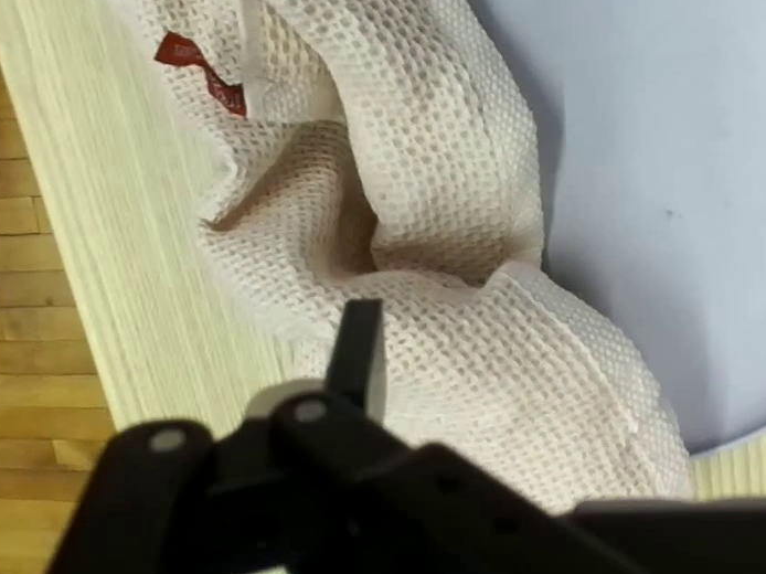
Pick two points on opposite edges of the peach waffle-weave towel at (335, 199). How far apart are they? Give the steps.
Real span: about 12.6 cm
Endpoints: (208, 259), (530, 109)
Span in the image = sqrt((530 - 208)^2 + (259 - 109)^2) = 355 px
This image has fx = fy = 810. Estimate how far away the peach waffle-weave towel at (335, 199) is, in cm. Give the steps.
Distance = focal length * real span / span in the image = 810 * 12.6 / 355 = 28.7 cm
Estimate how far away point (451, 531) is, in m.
0.08
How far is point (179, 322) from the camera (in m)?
0.37
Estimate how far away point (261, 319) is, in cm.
26.8
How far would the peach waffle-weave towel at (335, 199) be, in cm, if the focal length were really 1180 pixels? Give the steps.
Distance = focal length * real span / span in the image = 1180 * 12.6 / 355 = 41.9 cm
